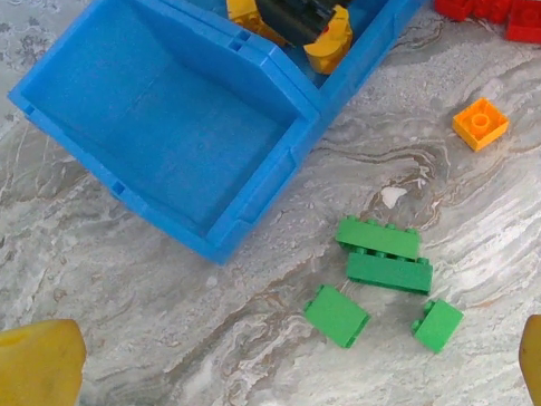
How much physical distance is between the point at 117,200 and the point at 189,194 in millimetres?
85

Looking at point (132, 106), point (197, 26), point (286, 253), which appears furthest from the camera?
point (132, 106)

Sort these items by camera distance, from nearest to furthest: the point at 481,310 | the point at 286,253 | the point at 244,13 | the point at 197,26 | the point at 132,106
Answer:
1. the point at 481,310
2. the point at 197,26
3. the point at 286,253
4. the point at 244,13
5. the point at 132,106

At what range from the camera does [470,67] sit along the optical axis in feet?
1.28

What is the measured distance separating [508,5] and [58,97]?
16.96 inches

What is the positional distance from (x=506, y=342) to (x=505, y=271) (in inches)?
2.07

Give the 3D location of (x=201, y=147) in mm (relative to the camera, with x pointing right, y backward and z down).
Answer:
(-71, -455, -57)

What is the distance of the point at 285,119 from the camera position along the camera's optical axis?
40.6cm

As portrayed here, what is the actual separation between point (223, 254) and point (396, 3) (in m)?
0.27

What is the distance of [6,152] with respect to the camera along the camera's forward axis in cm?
54.7

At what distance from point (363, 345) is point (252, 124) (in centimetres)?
23.2

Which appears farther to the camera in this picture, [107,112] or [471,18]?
[107,112]

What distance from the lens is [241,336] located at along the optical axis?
0.38 metres

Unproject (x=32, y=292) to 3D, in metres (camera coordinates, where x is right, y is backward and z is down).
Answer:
(-0.244, -0.467, 0.092)

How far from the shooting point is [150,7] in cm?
39.0

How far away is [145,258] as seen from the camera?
43.7 cm

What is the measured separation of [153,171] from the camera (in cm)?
46.4

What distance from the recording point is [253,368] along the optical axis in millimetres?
371

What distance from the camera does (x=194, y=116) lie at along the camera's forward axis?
0.47 meters

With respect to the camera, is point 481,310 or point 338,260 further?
point 338,260

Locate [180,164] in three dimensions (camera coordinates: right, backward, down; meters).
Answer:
(-0.093, -0.456, -0.040)

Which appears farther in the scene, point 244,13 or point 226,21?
point 244,13

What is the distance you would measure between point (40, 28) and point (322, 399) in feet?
1.69
